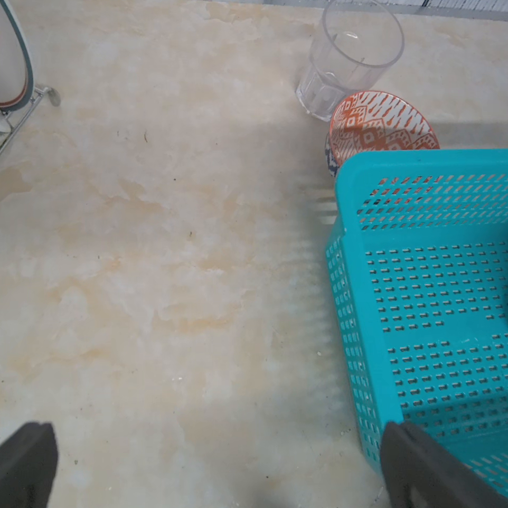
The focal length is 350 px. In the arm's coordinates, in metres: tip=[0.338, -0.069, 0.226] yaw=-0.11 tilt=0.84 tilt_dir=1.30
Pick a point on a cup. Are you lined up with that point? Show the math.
Cup: at (338, 72)
Spot straight below the gripper: (161, 389)
Gap right in the image ≈ 0.152 m
Gap up in the image ≈ 0.260 m
Image right, in the arm's axes = (cos(yaw), sin(yaw)) = (cos(-0.11), sin(-0.11)) = (0.994, -0.110)
Image up, in the arm's axes = (-sin(yaw), cos(yaw)) = (0.110, 0.994)
Move = gap right × image right + gap up × image up = 0.152 × (0.994, -0.110) + 0.260 × (0.110, 0.994) = (0.180, 0.242) m
New position = tip + move = (0.338, -0.069) + (0.180, 0.242) = (0.518, 0.173) m
Distance to move = √(0.180² + 0.242²) = 0.302 m
Lined up (within 0.02 m)? 0.302 ≥ 0.02, so no
